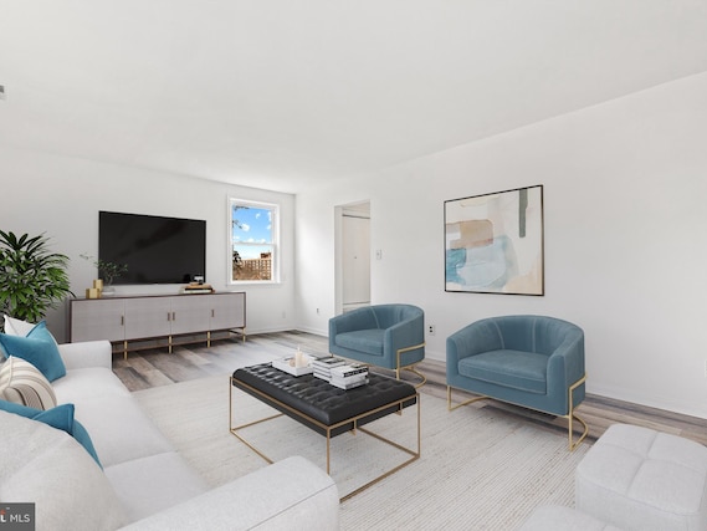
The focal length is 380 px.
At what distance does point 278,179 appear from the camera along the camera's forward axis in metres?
5.90

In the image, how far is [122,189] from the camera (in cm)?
511

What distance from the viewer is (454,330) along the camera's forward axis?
4.47m

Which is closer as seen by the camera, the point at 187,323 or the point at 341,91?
the point at 341,91

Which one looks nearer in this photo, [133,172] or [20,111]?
[20,111]

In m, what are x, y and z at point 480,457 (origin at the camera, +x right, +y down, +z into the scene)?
(0.77, 1.17, 2.31)

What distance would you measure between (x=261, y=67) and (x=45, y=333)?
2.37 m

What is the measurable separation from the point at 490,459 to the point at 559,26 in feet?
8.71

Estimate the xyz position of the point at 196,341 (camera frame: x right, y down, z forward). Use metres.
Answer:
(-2.31, 1.12, 5.52)

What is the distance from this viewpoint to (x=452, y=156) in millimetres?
4539

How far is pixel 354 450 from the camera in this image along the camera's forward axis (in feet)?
7.85

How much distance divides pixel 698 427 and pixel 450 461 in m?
1.95

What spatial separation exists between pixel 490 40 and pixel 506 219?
197 centimetres

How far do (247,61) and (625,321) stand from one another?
3676 mm

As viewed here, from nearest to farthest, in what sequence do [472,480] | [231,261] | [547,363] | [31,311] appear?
[472,480], [547,363], [31,311], [231,261]

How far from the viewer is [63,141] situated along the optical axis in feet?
13.6

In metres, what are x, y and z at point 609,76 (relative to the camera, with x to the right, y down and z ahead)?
(1.95, -1.44, 2.91)

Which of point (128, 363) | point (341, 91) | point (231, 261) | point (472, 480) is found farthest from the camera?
point (231, 261)

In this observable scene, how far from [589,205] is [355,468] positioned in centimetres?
302

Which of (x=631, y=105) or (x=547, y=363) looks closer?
(x=547, y=363)

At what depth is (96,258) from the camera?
16.1 ft

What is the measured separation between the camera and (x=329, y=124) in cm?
379

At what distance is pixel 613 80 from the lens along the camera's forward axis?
2.97 meters
